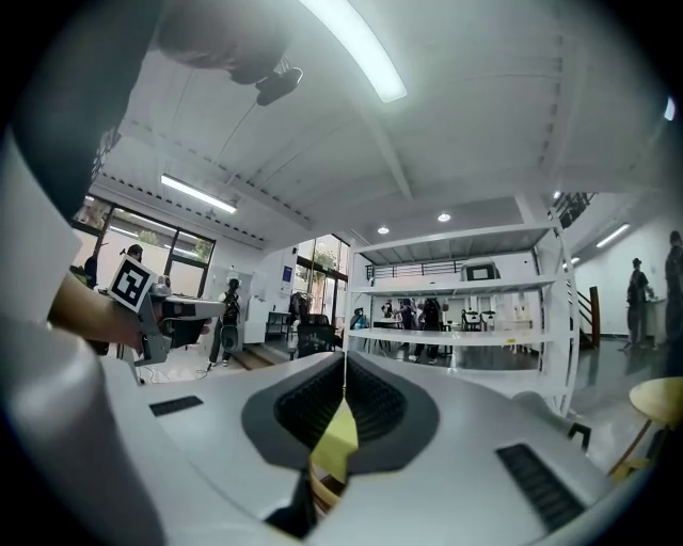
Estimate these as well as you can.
**Question:** Say the depth of pixel (375, 144). (Unit: cm)
**Answer:** 146 centimetres

**Question:** Distance from pixel (437, 171) to pixel (398, 166), in cm?
**Answer:** 59 centimetres

**Question:** How much distance lies between pixel (430, 360) and pixel (336, 172), point to point, in cm?
**Answer:** 346 centimetres

**Question:** When you look at this photo, can you tell me which of the two, pixel (270, 209) or pixel (318, 129), is positioned farther away from the camera that took it?
**Answer:** pixel (270, 209)

**Question:** So which is further, pixel (430, 360) or pixel (437, 171)?
**Answer:** pixel (430, 360)

